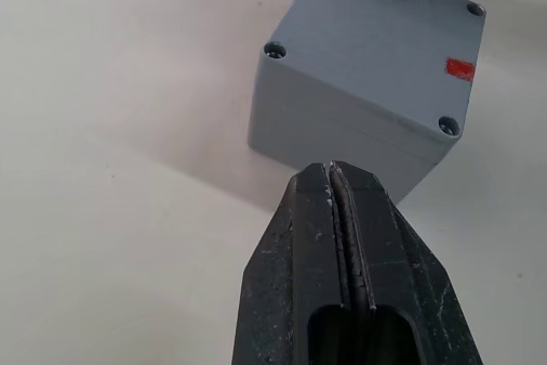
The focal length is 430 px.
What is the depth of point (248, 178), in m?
0.18
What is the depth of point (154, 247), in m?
0.15
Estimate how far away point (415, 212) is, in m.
0.18
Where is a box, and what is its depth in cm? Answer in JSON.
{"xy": [303, 112], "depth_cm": 15.2}
